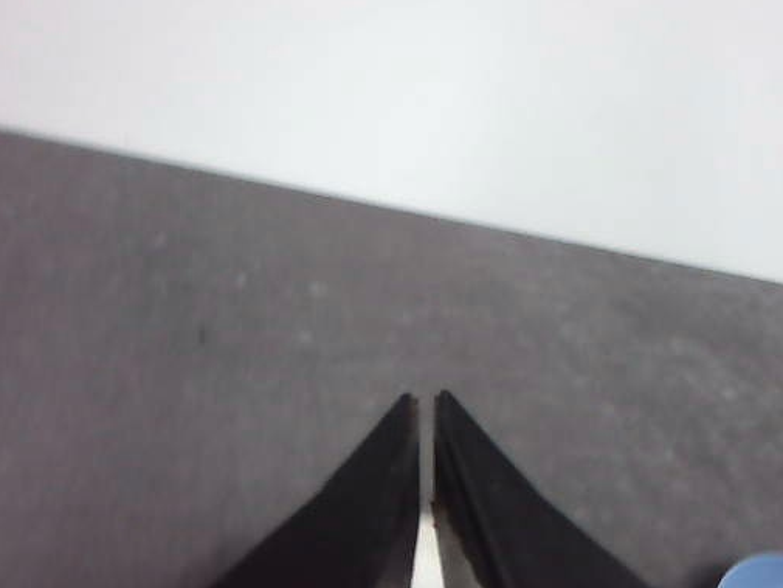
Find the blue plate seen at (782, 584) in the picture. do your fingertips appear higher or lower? In the picture, the fingertips appear higher than the blue plate seen at (782, 584).
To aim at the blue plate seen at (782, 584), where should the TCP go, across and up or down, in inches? Just 9.0 inches right and 11.6 inches down.
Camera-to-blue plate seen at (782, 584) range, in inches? The camera is 18.0 inches from the blue plate seen at (782, 584).
